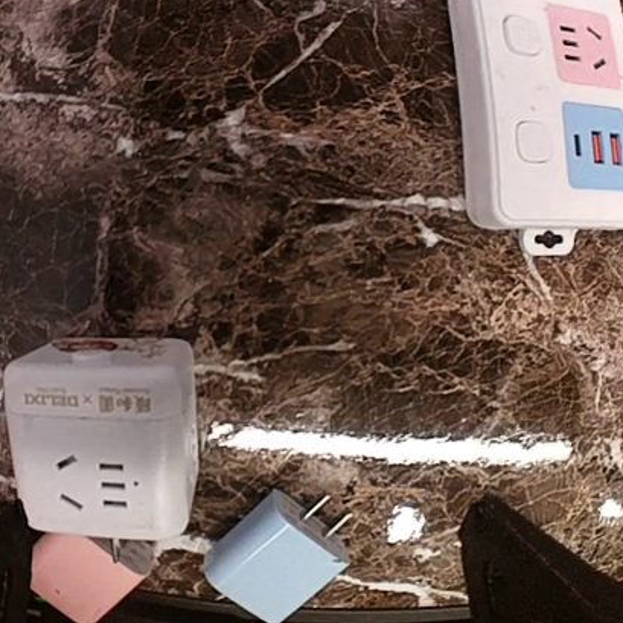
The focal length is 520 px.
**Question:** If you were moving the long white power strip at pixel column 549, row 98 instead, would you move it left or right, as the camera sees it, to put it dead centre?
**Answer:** left

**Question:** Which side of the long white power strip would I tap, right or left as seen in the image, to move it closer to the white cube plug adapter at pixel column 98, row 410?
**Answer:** right

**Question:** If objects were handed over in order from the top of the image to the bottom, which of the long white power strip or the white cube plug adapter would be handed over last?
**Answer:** the white cube plug adapter

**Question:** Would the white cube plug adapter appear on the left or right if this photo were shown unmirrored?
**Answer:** left

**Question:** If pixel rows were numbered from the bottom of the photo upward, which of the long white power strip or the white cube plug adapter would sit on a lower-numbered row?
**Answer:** the white cube plug adapter

